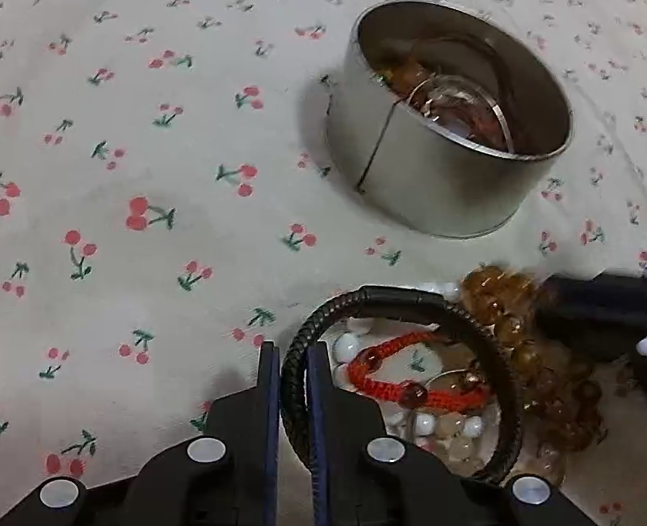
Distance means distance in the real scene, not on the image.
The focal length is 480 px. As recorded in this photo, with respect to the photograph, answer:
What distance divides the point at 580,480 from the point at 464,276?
95 millimetres

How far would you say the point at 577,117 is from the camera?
237 millimetres

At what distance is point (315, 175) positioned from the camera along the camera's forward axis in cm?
18.6

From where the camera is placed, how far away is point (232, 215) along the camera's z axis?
0.557ft

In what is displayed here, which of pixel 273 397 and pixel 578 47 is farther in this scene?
pixel 578 47

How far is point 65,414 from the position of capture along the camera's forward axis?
0.132 meters

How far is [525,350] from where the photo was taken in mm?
156

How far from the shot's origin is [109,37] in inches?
7.61

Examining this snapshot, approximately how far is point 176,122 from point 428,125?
100mm

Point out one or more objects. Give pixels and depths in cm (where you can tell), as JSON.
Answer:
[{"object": "tin", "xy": [442, 191], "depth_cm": 16.9}, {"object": "black band", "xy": [410, 302]}]

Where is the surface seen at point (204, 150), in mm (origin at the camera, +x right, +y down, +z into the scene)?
(-46, -44, 177)

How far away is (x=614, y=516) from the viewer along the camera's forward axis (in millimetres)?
139

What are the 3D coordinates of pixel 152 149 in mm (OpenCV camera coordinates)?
(-66, -44, 172)

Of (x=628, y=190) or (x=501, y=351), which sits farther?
(x=628, y=190)

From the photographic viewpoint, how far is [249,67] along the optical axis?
0.203 meters

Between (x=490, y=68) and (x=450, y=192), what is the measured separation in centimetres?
8.5

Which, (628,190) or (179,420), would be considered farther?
(628,190)

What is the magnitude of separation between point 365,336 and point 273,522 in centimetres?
9.8
